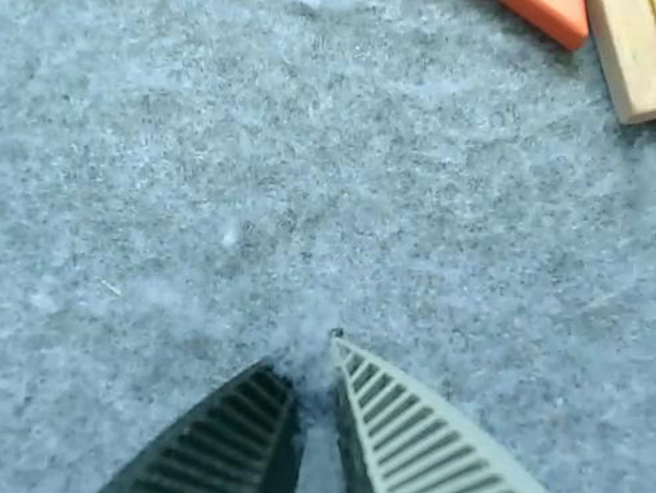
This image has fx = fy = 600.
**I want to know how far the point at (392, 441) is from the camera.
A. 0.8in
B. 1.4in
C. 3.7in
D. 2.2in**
C.

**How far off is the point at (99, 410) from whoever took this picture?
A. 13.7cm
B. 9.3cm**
A.

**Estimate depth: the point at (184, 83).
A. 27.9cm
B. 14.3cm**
B.

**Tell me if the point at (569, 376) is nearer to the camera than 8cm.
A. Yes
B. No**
B.

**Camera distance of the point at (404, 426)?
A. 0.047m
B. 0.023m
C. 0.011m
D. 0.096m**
D.

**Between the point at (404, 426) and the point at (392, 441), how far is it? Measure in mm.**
4mm

